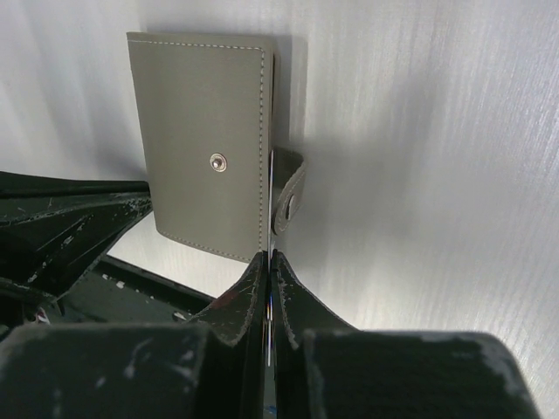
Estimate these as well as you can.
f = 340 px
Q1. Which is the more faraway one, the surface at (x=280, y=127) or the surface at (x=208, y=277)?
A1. Looks like the surface at (x=208, y=277).

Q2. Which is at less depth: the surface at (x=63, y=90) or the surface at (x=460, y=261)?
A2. The surface at (x=460, y=261) is closest.

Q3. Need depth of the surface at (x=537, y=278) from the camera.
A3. The surface at (x=537, y=278) sits about 129 mm away.

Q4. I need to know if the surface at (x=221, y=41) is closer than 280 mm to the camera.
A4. Yes

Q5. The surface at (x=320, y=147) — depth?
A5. Approximately 148 mm.

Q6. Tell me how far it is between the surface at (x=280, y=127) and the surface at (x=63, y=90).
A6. About 155 mm, straight-line.

